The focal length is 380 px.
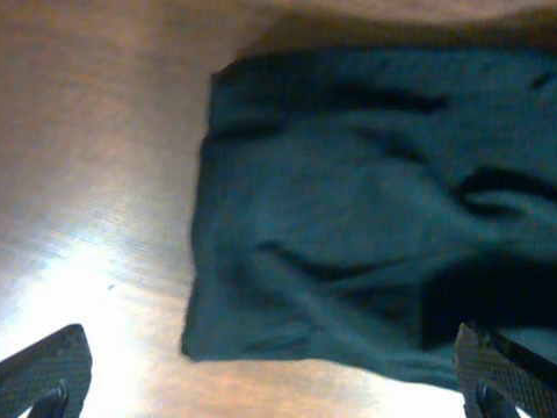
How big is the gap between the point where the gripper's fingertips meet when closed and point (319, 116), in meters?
0.119

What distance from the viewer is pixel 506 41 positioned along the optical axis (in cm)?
16.6

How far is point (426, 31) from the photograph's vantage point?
6.57 inches

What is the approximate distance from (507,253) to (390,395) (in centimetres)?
12.4

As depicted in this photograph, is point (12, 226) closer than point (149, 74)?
No

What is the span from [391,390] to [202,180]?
7.43 inches

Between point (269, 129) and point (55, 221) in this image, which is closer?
point (269, 129)

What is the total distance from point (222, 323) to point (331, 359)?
0.071 m

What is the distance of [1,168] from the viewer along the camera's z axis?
20.5 centimetres

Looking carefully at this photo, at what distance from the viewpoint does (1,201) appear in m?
0.213

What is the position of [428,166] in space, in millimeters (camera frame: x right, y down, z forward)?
(75, -21, 188)

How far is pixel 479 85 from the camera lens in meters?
0.173

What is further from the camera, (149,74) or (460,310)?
(460,310)

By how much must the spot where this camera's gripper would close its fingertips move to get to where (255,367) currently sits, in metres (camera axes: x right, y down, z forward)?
(-0.014, 0.072, 0.156)

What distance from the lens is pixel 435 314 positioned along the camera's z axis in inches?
8.55

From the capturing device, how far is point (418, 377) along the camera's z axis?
236 millimetres

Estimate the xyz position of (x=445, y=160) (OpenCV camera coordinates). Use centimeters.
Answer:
(8.3, -2.4, 18.8)

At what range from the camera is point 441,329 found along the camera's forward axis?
0.217m

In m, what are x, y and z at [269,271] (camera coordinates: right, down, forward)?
(-0.005, 0.035, 0.213)

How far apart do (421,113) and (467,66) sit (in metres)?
0.027

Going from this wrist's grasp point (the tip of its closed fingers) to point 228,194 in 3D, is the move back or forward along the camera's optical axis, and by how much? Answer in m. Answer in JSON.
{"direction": "forward", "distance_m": 0.103}

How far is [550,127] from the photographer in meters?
0.179

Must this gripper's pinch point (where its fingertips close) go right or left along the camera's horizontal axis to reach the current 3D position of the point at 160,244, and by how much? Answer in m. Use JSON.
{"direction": "left", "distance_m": 0.067}

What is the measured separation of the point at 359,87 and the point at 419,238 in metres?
0.087

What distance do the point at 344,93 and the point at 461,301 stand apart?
0.135 metres

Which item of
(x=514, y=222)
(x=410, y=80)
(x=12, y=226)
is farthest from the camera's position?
(x=12, y=226)

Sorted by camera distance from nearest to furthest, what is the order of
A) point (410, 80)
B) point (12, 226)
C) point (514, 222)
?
point (410, 80)
point (514, 222)
point (12, 226)
